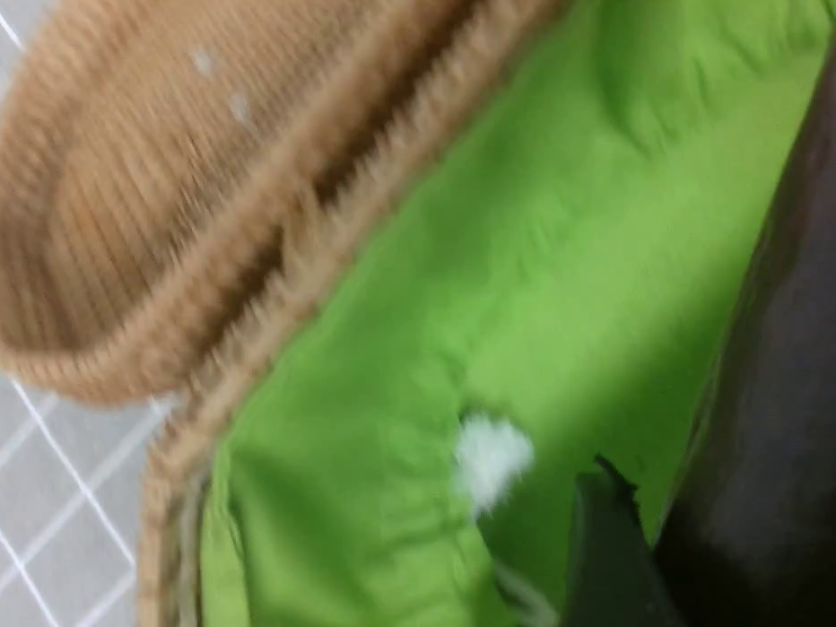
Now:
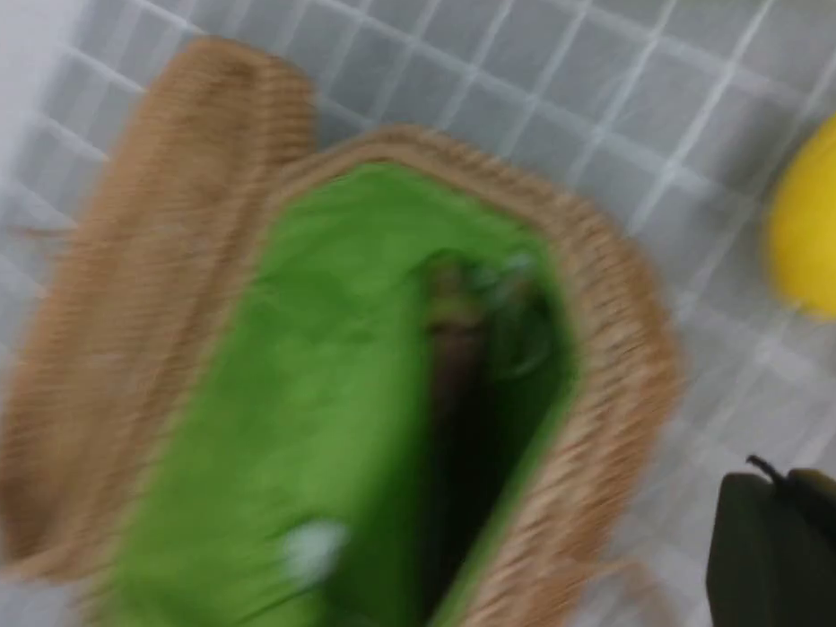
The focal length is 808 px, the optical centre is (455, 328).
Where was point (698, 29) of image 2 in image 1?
out of view
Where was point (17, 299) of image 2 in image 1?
out of view
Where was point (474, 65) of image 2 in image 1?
out of view
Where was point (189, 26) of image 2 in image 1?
out of view
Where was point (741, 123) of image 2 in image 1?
out of view
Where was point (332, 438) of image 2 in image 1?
[575, 290]
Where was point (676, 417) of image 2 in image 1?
out of view
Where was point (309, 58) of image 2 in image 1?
out of view
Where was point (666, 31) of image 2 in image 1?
out of view
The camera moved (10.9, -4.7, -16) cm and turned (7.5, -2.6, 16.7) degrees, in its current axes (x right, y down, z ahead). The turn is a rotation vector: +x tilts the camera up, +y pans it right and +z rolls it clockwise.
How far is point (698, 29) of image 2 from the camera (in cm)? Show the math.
Match in image 1: out of view, so can't triangulate
Depth by eye ≈ 36.9 cm
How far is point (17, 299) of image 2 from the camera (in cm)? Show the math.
Match in image 1: out of view, so can't triangulate
Depth by eye ≈ 53.1 cm
